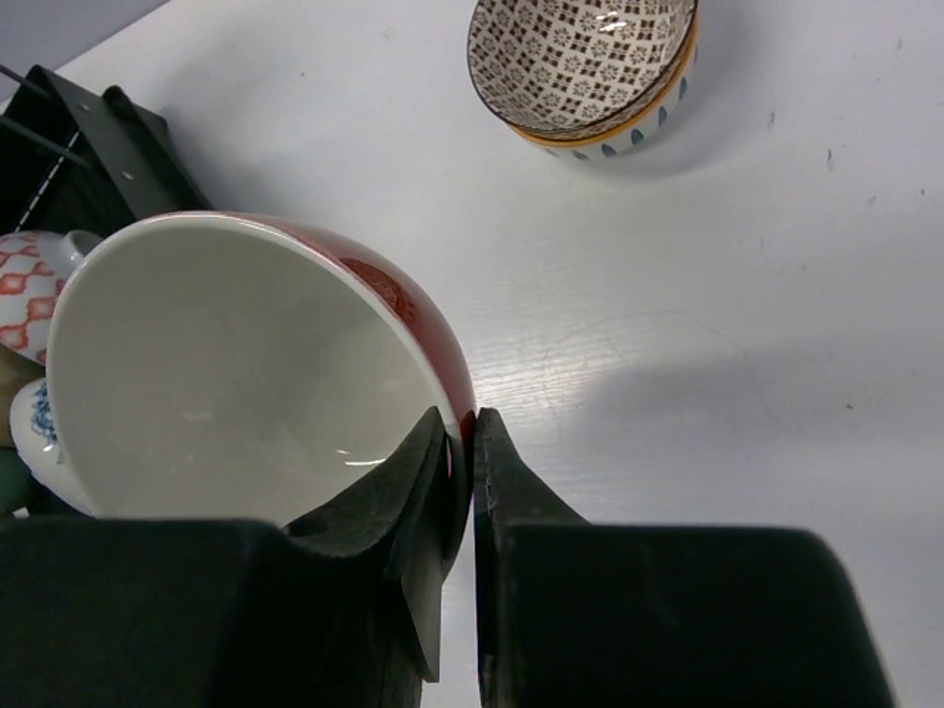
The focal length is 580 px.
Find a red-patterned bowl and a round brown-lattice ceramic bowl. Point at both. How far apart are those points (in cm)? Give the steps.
Red-patterned bowl: pixel (244, 362), depth ≈ 18.4 cm
Round brown-lattice ceramic bowl: pixel (565, 70), depth ≈ 33.5 cm
Gap across the image ≈ 20.8 cm
Depth gap = 33.5 − 18.4 = 15.1 cm
Total distance = √(gap across the image² + depth gap²) = √(20.8² + 15.1²) = 25.7 cm
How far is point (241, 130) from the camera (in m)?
0.484
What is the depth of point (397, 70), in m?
0.417
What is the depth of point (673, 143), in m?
0.322
